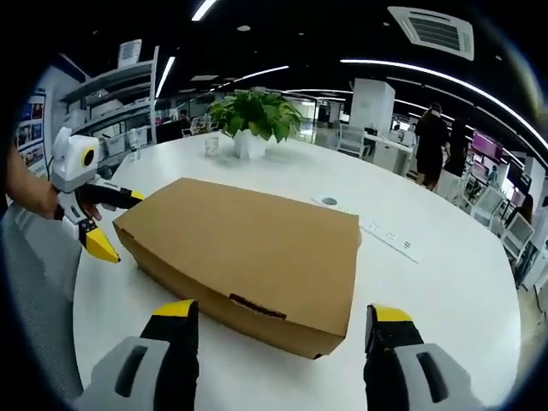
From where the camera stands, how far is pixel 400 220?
1.282ft

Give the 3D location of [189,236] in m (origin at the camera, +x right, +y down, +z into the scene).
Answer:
(-0.090, 0.016, 0.161)

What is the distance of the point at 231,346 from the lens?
154mm

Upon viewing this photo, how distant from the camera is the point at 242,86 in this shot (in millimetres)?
5241

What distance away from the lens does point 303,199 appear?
441 mm

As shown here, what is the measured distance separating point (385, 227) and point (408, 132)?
17.318 feet

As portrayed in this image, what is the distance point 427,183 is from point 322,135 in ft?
11.460

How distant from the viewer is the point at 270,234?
0.567 feet

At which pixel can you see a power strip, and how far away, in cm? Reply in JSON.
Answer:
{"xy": [390, 235], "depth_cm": 33.4}

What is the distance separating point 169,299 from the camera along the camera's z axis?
18.9 centimetres

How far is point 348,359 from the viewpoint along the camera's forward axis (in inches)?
5.66

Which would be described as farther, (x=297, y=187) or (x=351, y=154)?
(x=351, y=154)

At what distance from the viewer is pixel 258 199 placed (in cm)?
23.0

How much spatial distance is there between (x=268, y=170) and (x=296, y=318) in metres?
0.557

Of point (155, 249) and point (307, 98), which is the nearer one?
point (155, 249)

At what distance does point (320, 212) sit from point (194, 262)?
14.7 cm

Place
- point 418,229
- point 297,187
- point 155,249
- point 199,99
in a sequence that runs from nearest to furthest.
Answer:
point 155,249 < point 418,229 < point 297,187 < point 199,99

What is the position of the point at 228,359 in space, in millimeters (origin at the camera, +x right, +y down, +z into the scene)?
(-55, 143, 140)

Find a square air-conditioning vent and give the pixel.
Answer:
(438, 30)
